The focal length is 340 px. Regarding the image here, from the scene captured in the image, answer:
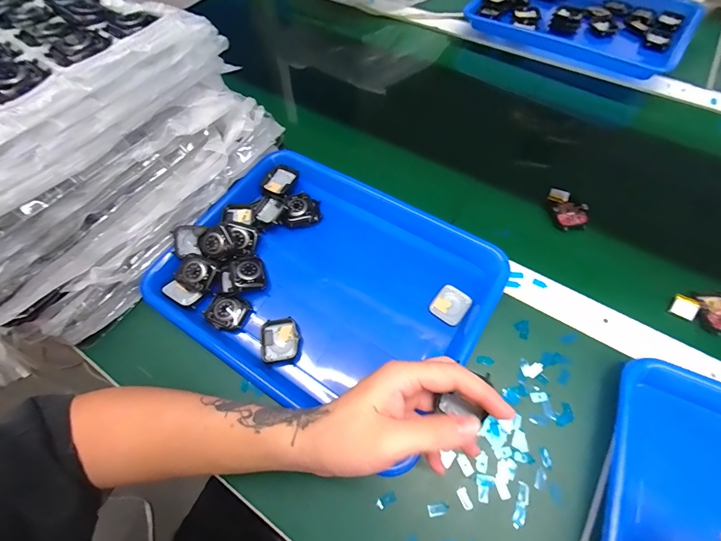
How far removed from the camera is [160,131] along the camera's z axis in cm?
33.8

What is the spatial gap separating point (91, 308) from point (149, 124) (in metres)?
0.195

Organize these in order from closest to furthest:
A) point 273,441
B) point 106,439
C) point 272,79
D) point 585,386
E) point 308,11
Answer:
point 273,441 < point 106,439 < point 585,386 < point 308,11 < point 272,79

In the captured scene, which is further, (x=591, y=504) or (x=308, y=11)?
(x=308, y=11)

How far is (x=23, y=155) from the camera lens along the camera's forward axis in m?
0.268

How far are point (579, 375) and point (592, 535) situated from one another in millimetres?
126

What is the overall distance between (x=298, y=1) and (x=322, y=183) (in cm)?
61.0

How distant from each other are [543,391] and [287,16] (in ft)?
3.006

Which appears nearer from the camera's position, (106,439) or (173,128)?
(106,439)

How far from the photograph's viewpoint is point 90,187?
0.316 m

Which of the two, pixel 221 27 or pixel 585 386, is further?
pixel 221 27

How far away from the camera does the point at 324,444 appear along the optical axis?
0.219 metres

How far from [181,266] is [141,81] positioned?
180mm

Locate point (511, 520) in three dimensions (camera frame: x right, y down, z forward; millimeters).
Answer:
(124, 205, 277)

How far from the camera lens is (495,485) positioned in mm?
290

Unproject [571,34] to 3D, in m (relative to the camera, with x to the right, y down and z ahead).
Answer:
(0.353, -0.394, 0.565)

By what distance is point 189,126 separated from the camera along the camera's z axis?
1.162 feet

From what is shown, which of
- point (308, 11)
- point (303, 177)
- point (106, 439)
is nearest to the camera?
point (106, 439)

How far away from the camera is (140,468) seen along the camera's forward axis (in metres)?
0.263

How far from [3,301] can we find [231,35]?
791 mm

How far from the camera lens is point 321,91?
1090 mm

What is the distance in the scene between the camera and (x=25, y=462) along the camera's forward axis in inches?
9.24

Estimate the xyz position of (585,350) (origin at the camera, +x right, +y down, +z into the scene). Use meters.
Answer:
(0.222, 0.079, 0.334)
